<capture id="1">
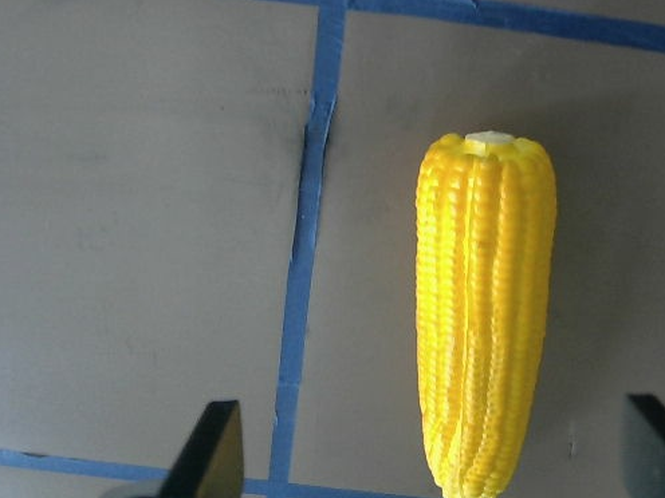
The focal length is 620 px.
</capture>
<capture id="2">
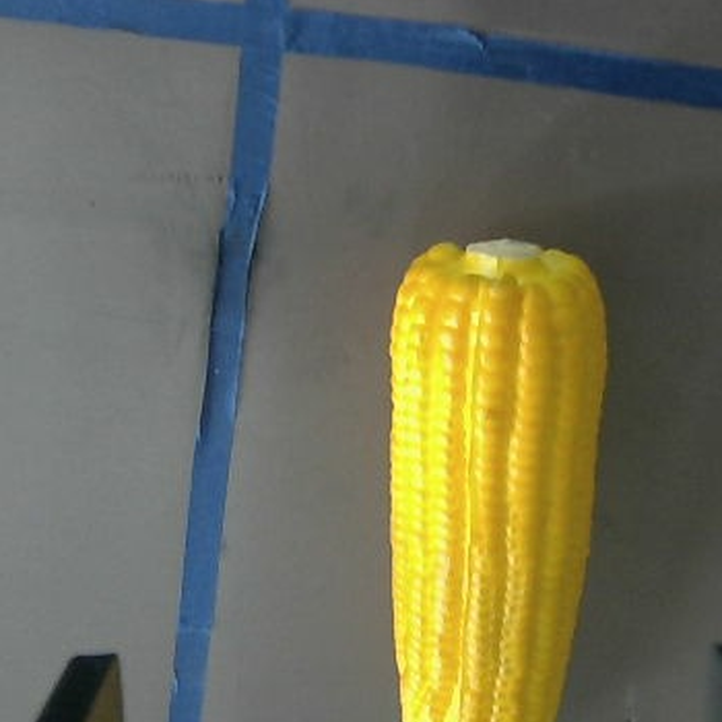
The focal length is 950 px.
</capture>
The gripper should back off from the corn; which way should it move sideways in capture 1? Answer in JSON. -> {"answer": "left"}
